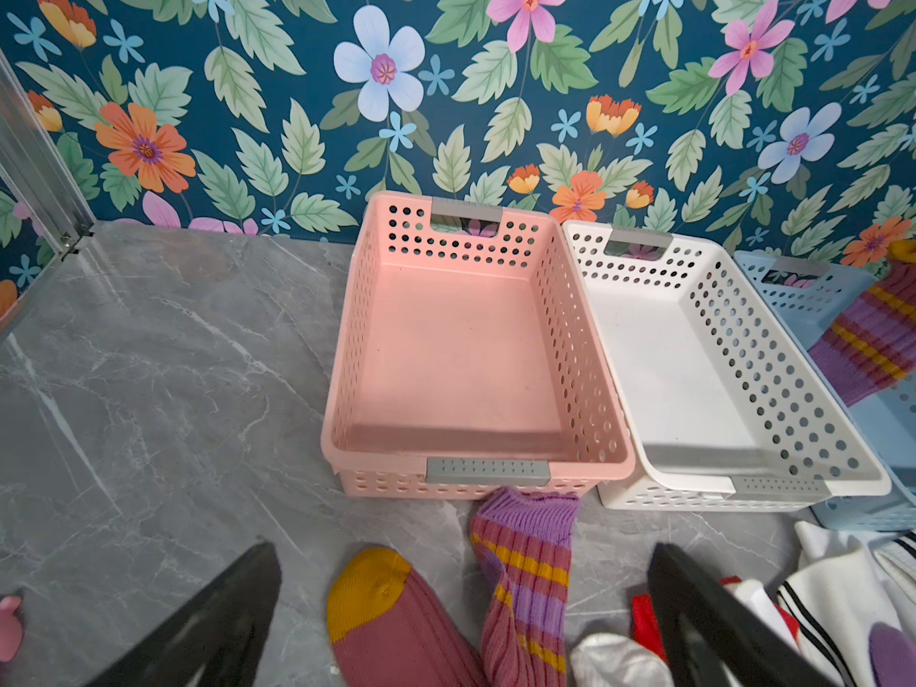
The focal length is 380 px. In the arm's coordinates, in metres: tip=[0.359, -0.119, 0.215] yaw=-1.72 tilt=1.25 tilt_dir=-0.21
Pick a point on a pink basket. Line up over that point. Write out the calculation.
Pink basket: at (476, 402)
Where the gripper would land: (412, 668)
Error right in the image ~ 0.040 m
Error up in the image ~ 0.187 m
Image right, in the arm's axes = (cos(yaw), sin(yaw)) = (cos(-1.72), sin(-1.72)) = (-0.149, -0.989)
Image up, in the arm's axes = (-sin(yaw), cos(yaw)) = (0.989, -0.149)
Move = error right * image right + error up * image up = 0.040 * (-0.149, -0.989) + 0.187 * (0.989, -0.149) = (0.179, -0.067) m
New position = tip + move = (0.359, -0.119) + (0.179, -0.067) = (0.538, -0.186) m
Length of the move = sqrt(0.179**2 + (-0.067)**2) = 0.191 m
Lined up already (within 0.02 m)? 0.191 >= 0.02, so no
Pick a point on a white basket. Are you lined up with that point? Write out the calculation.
White basket: at (743, 433)
Where the gripper would land: (412, 668)
Error right in the image ~ 0.327 m
Error up in the image ~ 0.189 m
Image right, in the arm's axes = (cos(yaw), sin(yaw)) = (cos(-1.72), sin(-1.72)) = (-0.149, -0.989)
Image up, in the arm's axes = (-sin(yaw), cos(yaw)) = (0.989, -0.149)
Move = error right * image right + error up * image up = 0.327 * (-0.149, -0.989) + 0.189 * (0.989, -0.149) = (0.138, -0.352) m
New position = tip + move = (0.359, -0.119) + (0.138, -0.352) = (0.497, -0.471) m
Length of the move = sqrt(0.138**2 + (-0.352)**2) = 0.378 m
Lined up (within 0.02 m)? 0.378 >= 0.02, so no
